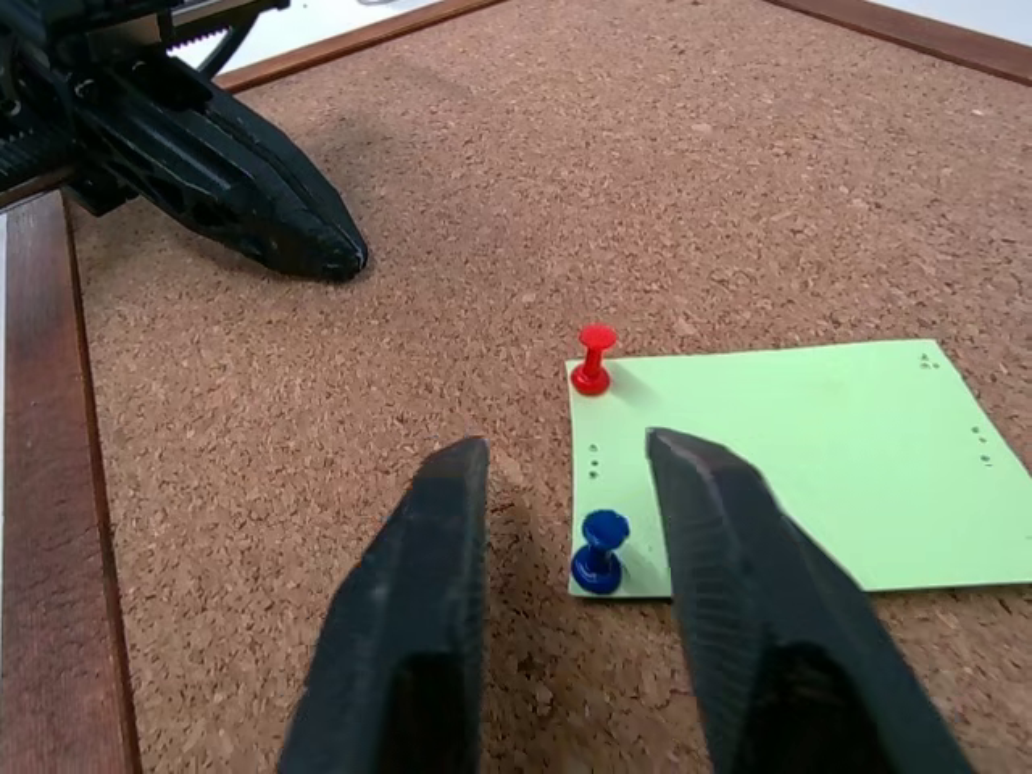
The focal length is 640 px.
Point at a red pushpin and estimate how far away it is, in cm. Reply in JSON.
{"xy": [592, 358], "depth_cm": 12.1}
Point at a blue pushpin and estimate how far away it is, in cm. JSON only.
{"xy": [600, 550], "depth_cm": 8.7}
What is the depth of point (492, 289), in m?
0.150
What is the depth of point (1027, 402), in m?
0.112
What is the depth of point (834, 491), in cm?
10.5
